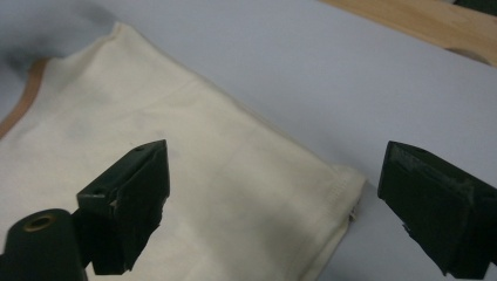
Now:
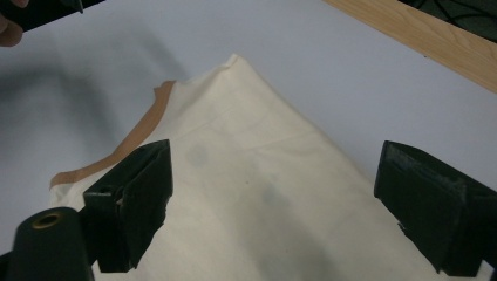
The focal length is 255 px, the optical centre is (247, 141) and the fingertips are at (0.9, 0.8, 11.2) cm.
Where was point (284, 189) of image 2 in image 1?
[170, 142]
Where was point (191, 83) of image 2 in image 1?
[71, 58]
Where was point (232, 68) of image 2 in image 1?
[117, 37]
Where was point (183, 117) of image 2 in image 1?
[64, 93]
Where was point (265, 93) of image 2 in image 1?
[151, 55]
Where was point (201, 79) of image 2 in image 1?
[81, 52]
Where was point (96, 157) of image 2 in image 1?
out of view
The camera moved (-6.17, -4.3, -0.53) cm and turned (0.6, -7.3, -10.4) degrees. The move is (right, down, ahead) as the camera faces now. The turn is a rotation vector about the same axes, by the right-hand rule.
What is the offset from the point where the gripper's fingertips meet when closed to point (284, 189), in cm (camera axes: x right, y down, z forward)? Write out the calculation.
In image 1: (170, 142)
Lens distortion: small
Without the rotation = (170, 142) rotated by (-0.6, 7.3, 10.4) degrees = (205, 134)
Disparity in x = 205 - 284 = -79 px
Pixels from centre = 205 - 247 = -42 px
Depth = (focal length · move right - pixels from centre · move ahead) / disparity = (255 · (-6.17) - (-42) · (-0.53)) / (-79) = (-1573.35 - 22.26) / (-79) = -1595.61 / (-79) = 20.2 cm
Right of the camera = (x - centre x) · depth / focal length = (284 - 247) · 20.2 / 255 = 2.9 cm
Down from the camera = (y - centre y) · depth / focal length = (189 - 141) · 20.2 / 255 = 3.8 cm
Offset = (right, down, depth) - fingertips = (2.9, 3.8, 20.2) - (0.9, 0.8, 11.2) = (2.0, 3.0, 9.0) cm
Between the fingers? no
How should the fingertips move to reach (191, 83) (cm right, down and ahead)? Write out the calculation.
In image 1: (71, 58)
Lens distortion: small
Without the rotation = (71, 58) rotated by (-0.6, 7.3, 10.4) degrees = (131, 41)
Disparity in x = 131 - 191 = -60 px
Pixels from centre = 131 - 247 = -116 px
Depth = (focal length · move right - pixels from centre · move ahead) / disparity = (255 · (-6.17) - (-116) · (-0.53)) / (-60) = (-1573.35 - 61.48) / (-60) = -1634.83 / (-60) = 27.2 cm
Right of the camera = (x - centre x) · depth / focal length = (191 - 247) · 27.2 / 255 = -6.0 cm
Down from the camera = (y - centre y) · depth / focal length = (83 - 141) · 27.2 / 255 = -6.2 cm
Offset = (right, down, depth) - fingertips = (-6.0, -6.2, 27.2) - (0.9, 0.8, 11.2) = (-6.9, -7.0, 16.0) cm
Between the fingers? no
